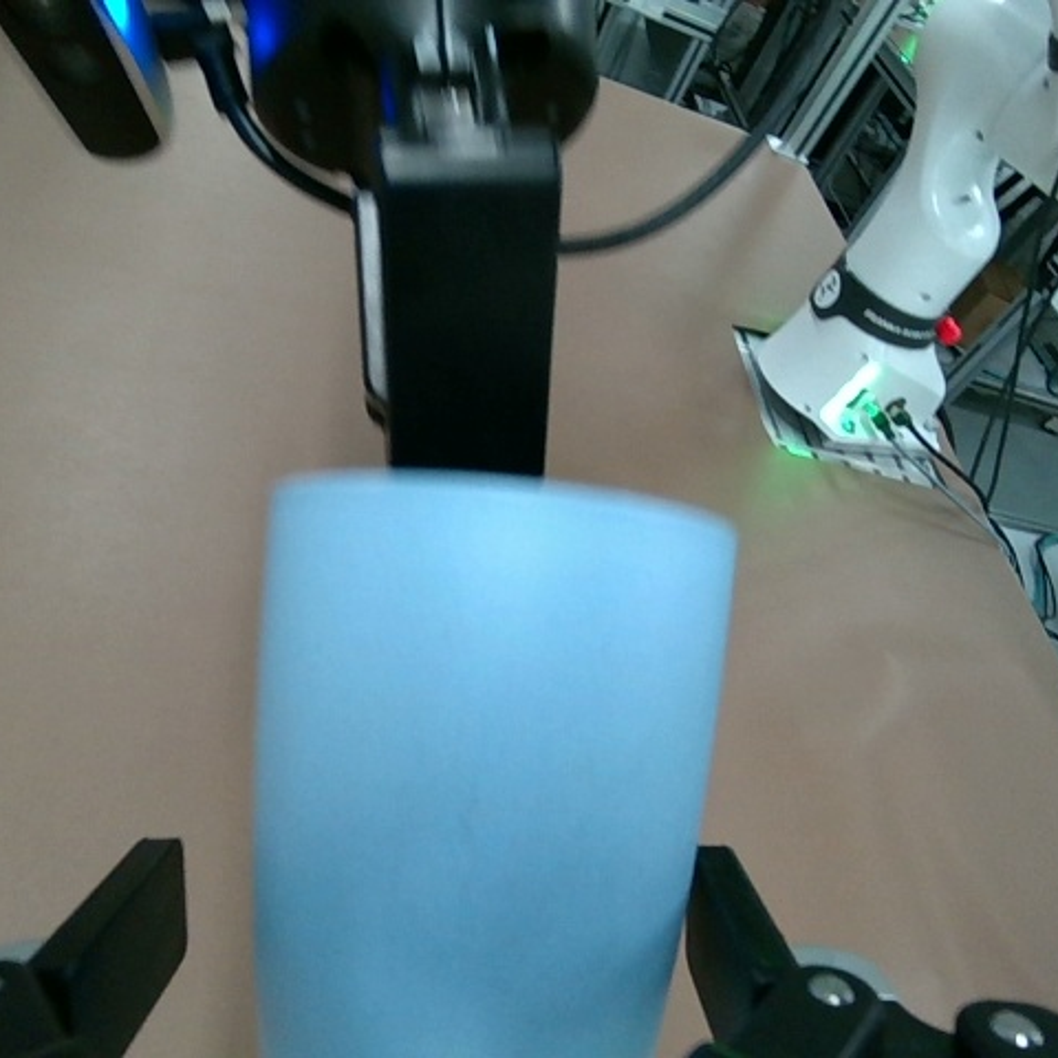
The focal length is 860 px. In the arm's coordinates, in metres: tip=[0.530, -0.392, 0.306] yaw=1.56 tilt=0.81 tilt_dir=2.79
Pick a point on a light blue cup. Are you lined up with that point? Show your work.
Light blue cup: pixel (494, 649)
Where the gripper would land if lowered vertically: (440, 861)
Gap right in the picture ~ -0.011 m, ignoring height (the point only appears right of the landing spot because of the viewpoint)
Gap up in the picture ~ 0.008 m
Picture right, in the arm's axes = (cos(yaw), sin(yaw)) = (cos(1.56), sin(1.56)) = (0.011, 1.000)
Picture up, in the arm's axes = (-sin(yaw), cos(yaw)) = (-1.000, 0.011)
Move = gap right * picture right + gap up * picture up = -0.011 * (0.011, 1.000) + 0.008 * (-1.000, 0.011) = (-0.008, -0.011) m
New position = tip + move = (0.530, -0.392) + (-0.008, -0.011) = (0.522, -0.403) m
Distance to move = sqrt((-0.008)**2 + (-0.011)**2) = 0.014 m
Lined up (within 0.02 m)? 0.014 < 0.02, so yes
